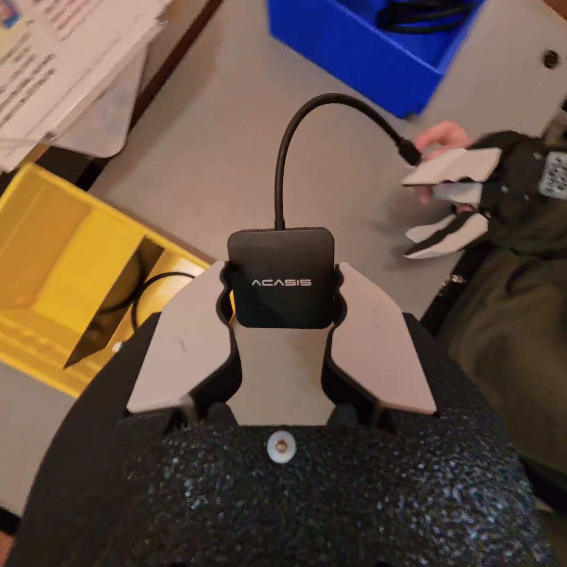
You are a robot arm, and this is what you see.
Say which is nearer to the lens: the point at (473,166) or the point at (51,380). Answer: point at (473,166)
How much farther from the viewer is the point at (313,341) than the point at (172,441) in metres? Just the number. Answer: 0.359
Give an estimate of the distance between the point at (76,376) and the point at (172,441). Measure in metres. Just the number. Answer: 0.358
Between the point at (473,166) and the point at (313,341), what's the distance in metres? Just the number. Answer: 0.307
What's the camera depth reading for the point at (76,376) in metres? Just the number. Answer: 0.302
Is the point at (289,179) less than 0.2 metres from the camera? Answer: No.
